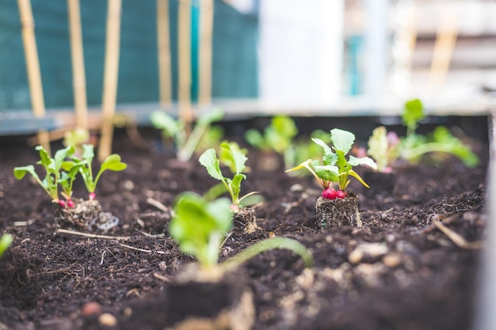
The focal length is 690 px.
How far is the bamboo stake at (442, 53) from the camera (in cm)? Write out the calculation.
Edge pixels: (452, 8), (435, 89)
True span ≈ 28.5 cm
Apparent span = √((452 − 435)² + (89 − 8)²) = 83 px
Distance = focal length × true span ÷ apparent span = 690 × 28.5 ÷ 83 = 236.9 cm
